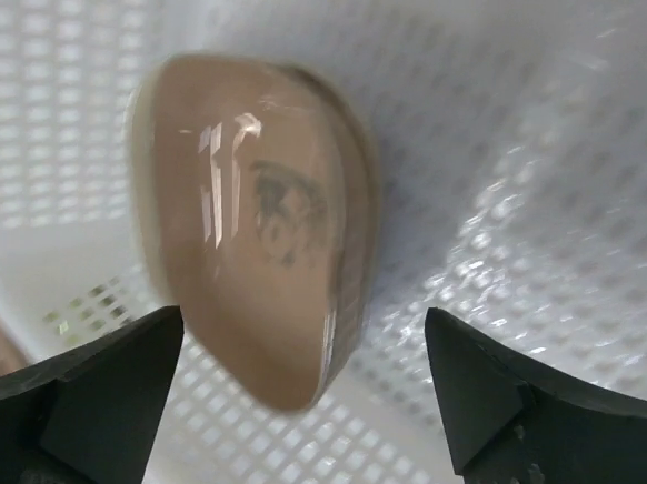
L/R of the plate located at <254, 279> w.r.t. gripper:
Left
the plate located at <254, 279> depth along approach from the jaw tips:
6.3cm
